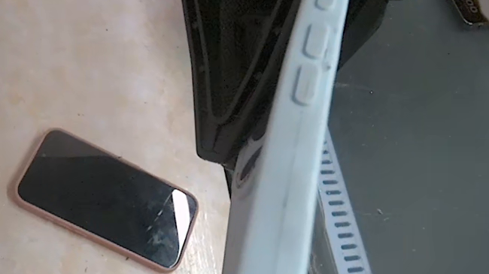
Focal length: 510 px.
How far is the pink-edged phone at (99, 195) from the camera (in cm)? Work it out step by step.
Actual size ≈ 15.0 cm
Opposite edges: (28, 161), (187, 238)
Apparent size = √((187 − 28)² + (238 − 161)²) = 177 px
Depth = focal length × actual size ÷ apparent size = 510 × 15.0 ÷ 177 = 43.2 cm
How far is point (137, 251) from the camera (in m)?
0.426
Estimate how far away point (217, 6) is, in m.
0.196
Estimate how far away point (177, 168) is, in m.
0.478
